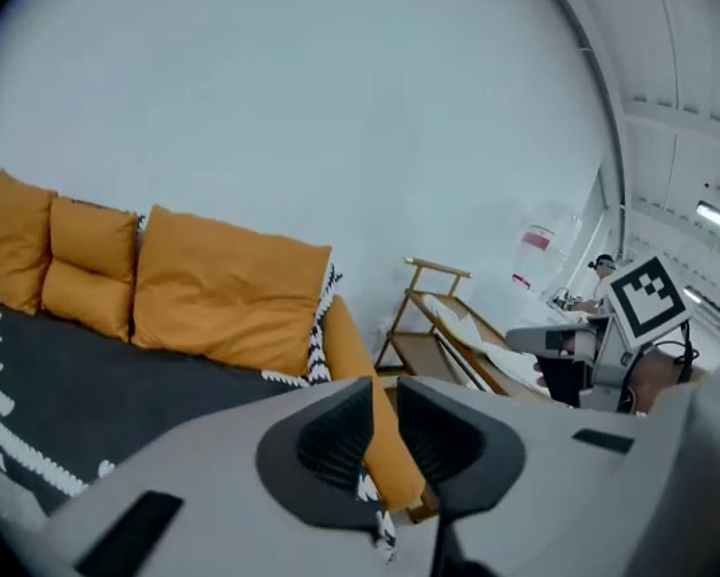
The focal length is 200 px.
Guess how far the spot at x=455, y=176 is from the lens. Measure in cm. Its depth is about 68.7 centimetres.
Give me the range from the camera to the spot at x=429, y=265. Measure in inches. Depth: 29.8 inches.
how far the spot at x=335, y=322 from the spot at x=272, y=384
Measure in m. It's about 0.252 metres.
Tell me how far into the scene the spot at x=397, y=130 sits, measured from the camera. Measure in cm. Approximately 55.3 centimetres.
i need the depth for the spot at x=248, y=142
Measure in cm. 46.2 centimetres.
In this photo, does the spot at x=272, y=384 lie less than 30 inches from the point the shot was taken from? yes
